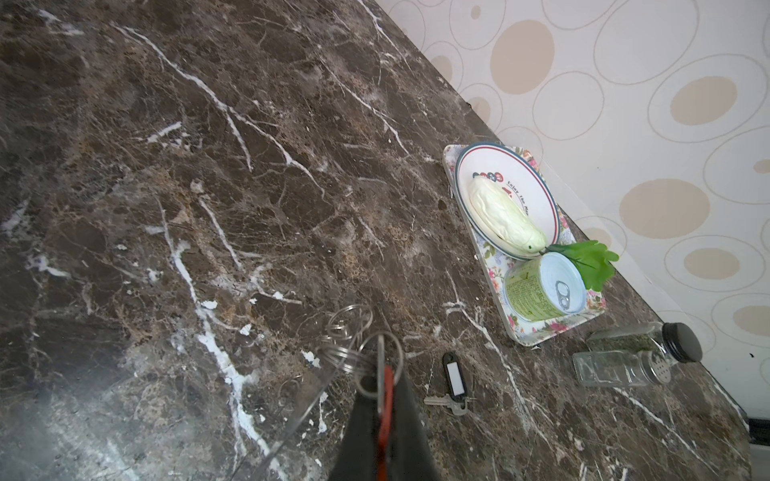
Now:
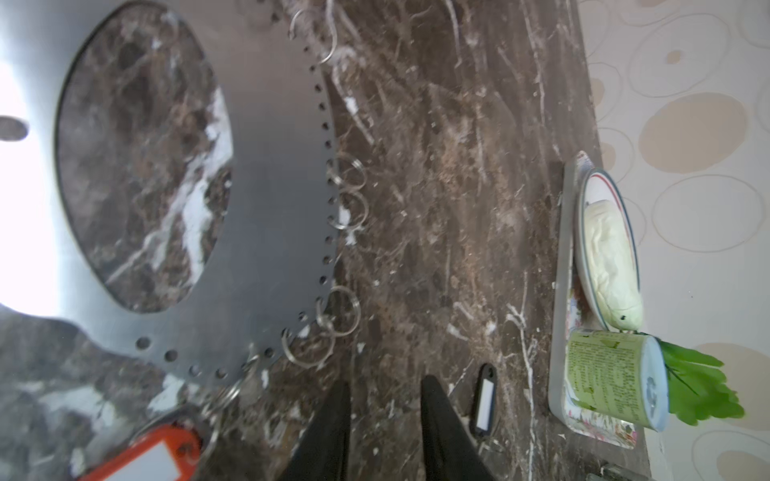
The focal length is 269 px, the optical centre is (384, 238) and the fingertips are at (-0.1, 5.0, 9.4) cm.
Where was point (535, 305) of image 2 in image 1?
[466, 284]
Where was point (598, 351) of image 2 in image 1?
[520, 285]
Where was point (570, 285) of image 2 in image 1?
[485, 250]
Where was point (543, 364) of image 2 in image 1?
[493, 316]
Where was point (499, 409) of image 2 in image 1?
[469, 371]
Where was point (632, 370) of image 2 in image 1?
[539, 289]
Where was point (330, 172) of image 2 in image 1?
[290, 342]
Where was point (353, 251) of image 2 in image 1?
[325, 368]
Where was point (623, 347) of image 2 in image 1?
[530, 275]
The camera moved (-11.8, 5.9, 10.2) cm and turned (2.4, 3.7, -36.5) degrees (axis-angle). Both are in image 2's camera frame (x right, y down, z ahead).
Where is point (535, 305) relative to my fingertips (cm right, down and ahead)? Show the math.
Same point in image 1: (466, 284)
Lens distortion: small
Without the rotation = (466, 284) rotated by (-2.4, -3.7, 36.5) degrees = (403, 329)
Shift in x = 403 − 535 = -132 px
Pixels from centre = 403 − 384 = 19 px
Depth = (focal length × move right − pixels from centre × move ahead) / shift = (269 × (-11.8) − 19 × 10.2) / (-132) = (-3174.2 − 193.8) / (-132) = -3368 / (-132) = 25.5 cm
Right of the camera ≈ 14.3 cm
Down from the camera ≈ 6.0 cm
From the fingertips = (right, down, depth) − fingertips = (14.3, 6.0, 25.5) − (-0.1, 5.0, 9.4) = (14.4, 1.0, 16.1) cm
Between the fingers? no
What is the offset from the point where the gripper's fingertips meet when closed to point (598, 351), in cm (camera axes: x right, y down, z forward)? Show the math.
Same point in image 1: (520, 285)
Lens distortion: small
Without the rotation = (520, 285) rotated by (-2.4, -3.7, 36.5) degrees = (445, 361)
Shift in x = 445 − 598 = -153 px
Pixels from centre = 445 − 384 = 61 px
Depth = (focal length × move right − pixels from centre × move ahead) / shift = (269 × (-11.8) − 61 × 10.2) / (-153) = (-3174.2 − 622.2) / (-153) = -3796.4 / (-153) = 24.8 cm
Right of the camera ≈ 19.7 cm
Down from the camera ≈ 9.8 cm
From the fingertips = (right, down, depth) − fingertips = (19.7, 9.8, 24.8) − (-0.1, 5.0, 9.4) = (19.8, 4.8, 15.4) cm
Between the fingers? no
